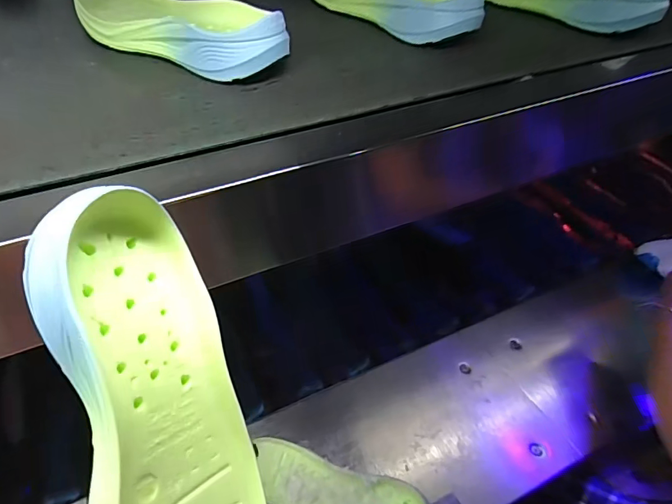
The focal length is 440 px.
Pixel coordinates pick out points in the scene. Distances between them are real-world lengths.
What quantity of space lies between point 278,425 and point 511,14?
62.7cm

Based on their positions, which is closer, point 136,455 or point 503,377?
point 136,455

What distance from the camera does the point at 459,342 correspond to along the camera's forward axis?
2.420 ft

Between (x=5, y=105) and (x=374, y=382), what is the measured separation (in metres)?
0.560

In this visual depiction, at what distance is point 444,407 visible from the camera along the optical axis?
0.661 meters

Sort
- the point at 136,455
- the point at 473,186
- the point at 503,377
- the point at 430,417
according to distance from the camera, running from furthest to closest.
the point at 473,186
the point at 503,377
the point at 430,417
the point at 136,455

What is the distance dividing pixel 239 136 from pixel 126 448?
23.3 centimetres

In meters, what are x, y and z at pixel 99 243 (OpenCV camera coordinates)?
(-0.128, -0.004, 0.224)

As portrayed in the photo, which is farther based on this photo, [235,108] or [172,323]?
[235,108]

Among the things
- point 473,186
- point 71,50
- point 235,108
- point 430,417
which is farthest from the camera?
point 473,186

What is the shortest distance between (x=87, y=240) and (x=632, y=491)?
84.2cm

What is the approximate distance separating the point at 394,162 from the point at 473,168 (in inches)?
7.79

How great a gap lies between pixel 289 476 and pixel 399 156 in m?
0.484

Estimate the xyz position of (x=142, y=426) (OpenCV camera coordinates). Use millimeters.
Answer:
(-103, 93, 216)

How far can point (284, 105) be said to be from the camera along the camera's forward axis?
1.241 feet

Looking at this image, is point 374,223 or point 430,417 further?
point 374,223

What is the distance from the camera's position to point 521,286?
91.4cm

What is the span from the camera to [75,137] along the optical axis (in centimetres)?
30.9

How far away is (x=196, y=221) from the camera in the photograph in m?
0.700

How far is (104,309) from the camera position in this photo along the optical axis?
21.7 centimetres

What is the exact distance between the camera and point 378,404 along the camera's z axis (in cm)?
64.4

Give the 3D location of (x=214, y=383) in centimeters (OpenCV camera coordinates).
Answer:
(-7.3, 7.9, 25.0)

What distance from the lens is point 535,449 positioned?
25.24 inches
